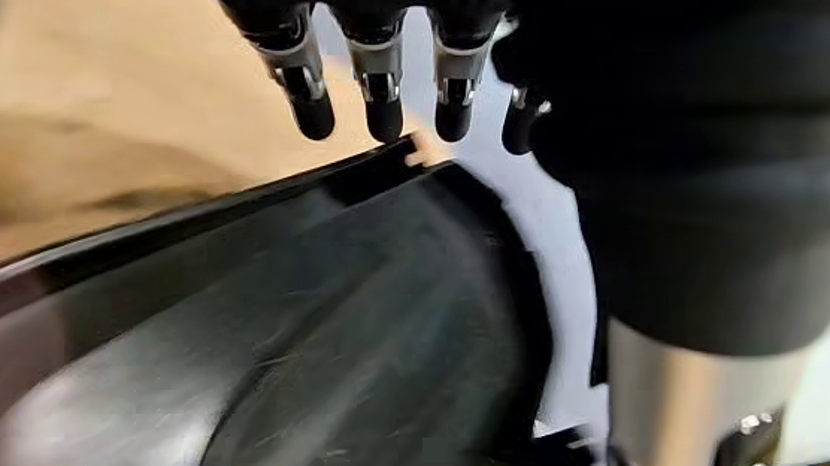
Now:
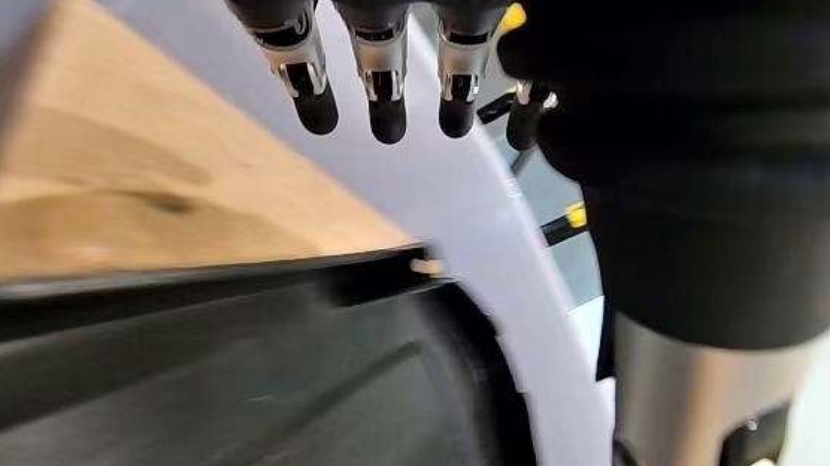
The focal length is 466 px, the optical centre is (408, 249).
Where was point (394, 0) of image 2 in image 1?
on the gripper
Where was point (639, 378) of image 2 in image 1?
on the gripper
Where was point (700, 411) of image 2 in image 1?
on the gripper
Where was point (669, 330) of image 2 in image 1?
on the gripper
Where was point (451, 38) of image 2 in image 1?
on the gripper
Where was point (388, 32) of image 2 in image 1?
on the gripper
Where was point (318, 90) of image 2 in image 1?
on the gripper
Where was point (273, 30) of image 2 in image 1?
on the gripper
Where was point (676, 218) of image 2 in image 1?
on the gripper
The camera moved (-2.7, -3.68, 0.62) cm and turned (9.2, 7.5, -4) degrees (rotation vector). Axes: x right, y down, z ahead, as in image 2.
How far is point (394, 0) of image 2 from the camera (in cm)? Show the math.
Match in image 1: it moves with the camera, so can't triangulate
Depth by eye ≈ 8.3 cm
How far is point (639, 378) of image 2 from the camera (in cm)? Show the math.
Match in image 1: it moves with the camera, so can't triangulate
Depth by eye ≈ 7.4 cm
